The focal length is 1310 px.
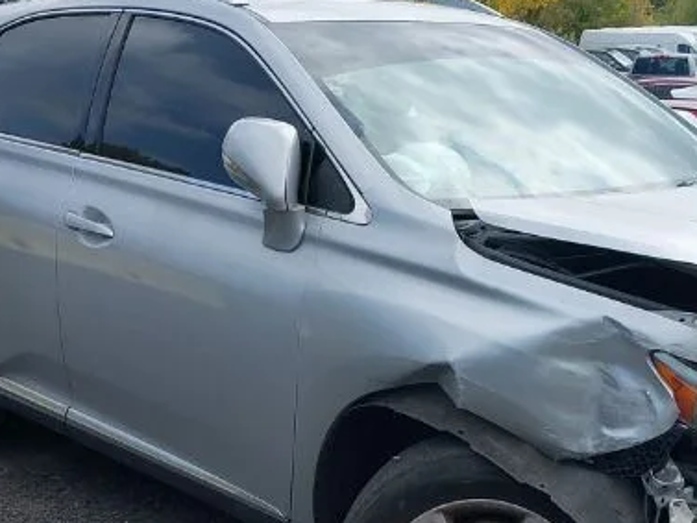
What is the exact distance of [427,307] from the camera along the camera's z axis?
326cm

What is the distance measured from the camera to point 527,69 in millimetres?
4449

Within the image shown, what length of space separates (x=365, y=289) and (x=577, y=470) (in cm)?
77

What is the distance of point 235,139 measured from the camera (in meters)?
3.60

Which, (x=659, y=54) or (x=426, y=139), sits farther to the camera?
(x=659, y=54)

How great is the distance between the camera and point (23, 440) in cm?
559

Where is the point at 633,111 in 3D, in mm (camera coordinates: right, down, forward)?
(984, -516, 4543)

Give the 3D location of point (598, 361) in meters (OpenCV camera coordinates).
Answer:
(0.57, 0.23, 2.95)

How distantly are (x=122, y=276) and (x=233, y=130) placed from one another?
0.75m

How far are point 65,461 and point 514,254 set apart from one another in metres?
2.72

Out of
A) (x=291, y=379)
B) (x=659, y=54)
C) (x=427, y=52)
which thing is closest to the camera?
(x=291, y=379)

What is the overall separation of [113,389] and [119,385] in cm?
5

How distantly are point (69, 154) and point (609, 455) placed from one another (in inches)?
93.0

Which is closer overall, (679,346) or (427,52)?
(679,346)

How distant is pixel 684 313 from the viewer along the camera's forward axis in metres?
3.08

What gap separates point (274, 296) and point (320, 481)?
52 centimetres

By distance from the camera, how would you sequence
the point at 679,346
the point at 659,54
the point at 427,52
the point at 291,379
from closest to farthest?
the point at 679,346, the point at 291,379, the point at 427,52, the point at 659,54

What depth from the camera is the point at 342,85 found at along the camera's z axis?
153 inches

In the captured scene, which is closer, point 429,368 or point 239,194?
point 429,368

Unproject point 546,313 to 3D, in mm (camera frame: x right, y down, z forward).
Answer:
(463, 121, 3056)

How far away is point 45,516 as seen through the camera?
483 cm

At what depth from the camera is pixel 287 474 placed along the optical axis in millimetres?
3640

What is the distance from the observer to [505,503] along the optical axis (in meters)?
3.08
